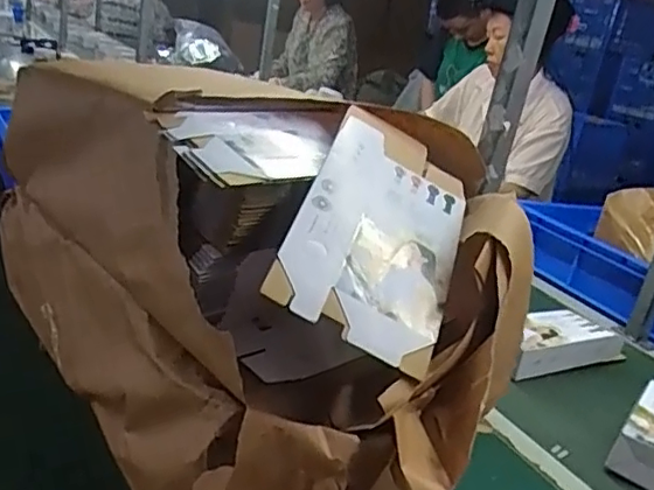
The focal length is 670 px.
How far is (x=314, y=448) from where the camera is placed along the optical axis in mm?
483

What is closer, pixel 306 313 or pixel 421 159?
pixel 306 313

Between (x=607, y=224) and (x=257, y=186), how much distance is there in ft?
2.913

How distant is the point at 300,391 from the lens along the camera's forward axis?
22.45 inches

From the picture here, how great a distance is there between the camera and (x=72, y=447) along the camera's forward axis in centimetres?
168.3

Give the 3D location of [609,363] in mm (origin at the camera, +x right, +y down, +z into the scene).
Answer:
(423, 178, 1007)

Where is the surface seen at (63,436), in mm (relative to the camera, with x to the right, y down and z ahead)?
(-667, 486, 1702)

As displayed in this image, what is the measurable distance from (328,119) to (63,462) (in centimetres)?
134.4

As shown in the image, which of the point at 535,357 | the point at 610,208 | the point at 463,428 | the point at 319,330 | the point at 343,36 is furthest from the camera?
the point at 343,36

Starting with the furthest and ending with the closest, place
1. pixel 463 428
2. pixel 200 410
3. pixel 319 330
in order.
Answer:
1. pixel 319 330
2. pixel 200 410
3. pixel 463 428

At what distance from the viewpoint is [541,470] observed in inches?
29.20

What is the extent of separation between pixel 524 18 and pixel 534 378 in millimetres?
483

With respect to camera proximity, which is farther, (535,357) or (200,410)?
(535,357)

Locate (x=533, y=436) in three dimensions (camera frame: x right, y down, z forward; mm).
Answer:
(246, 230, 803)

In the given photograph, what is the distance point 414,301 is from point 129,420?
11.67 inches

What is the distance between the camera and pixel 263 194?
0.563 m

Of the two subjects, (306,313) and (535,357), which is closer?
(306,313)

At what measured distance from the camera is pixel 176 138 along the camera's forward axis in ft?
1.951

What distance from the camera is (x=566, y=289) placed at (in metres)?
1.279

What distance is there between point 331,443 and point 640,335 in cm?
79.1

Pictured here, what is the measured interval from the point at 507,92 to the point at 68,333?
0.561 metres

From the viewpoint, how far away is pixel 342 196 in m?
0.580

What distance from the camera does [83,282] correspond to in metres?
0.718
